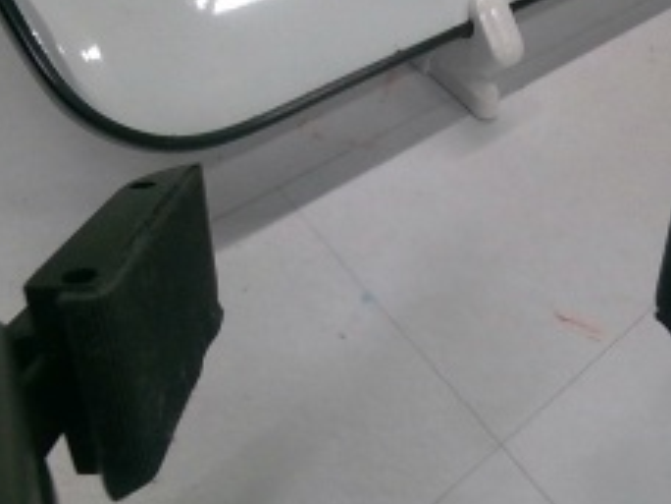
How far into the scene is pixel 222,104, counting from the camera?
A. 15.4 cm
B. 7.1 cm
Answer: A
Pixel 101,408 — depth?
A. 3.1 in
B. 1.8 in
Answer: A
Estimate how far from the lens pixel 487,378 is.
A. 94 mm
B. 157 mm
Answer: B
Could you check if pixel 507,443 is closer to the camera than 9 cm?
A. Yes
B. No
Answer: B
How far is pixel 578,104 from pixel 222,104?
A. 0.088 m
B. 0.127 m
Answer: B
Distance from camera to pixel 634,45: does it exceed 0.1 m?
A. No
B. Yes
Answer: B
